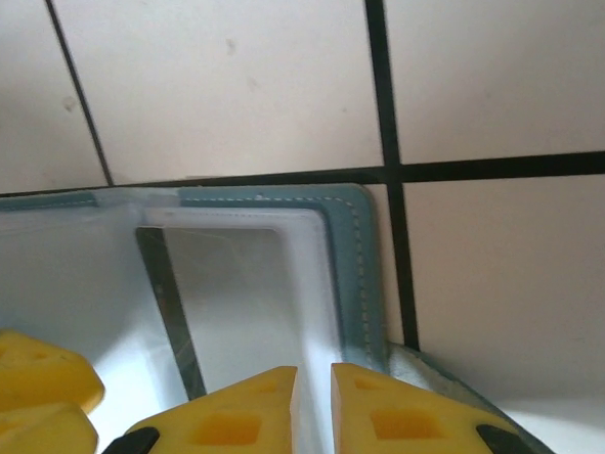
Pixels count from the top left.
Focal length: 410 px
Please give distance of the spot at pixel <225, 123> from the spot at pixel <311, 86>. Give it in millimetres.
approx. 27 mm
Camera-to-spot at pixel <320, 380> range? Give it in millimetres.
approx. 111 mm
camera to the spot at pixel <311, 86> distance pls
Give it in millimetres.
approx. 87 mm
